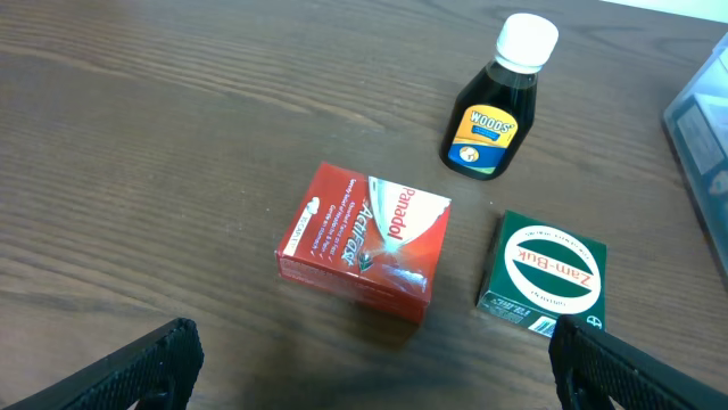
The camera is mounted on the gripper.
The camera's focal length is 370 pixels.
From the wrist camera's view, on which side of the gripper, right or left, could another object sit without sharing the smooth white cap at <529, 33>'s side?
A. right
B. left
B
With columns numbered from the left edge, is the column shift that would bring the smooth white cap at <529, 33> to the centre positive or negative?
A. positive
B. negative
B
